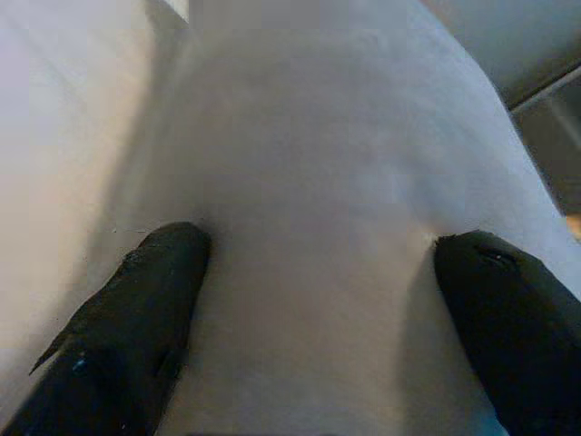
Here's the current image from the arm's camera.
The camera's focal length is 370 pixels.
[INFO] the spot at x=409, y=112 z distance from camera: 12cm
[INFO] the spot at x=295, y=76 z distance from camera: 12cm
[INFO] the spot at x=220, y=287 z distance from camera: 9cm
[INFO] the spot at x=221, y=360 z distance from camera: 8cm
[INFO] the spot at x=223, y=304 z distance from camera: 8cm
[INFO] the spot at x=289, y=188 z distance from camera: 10cm
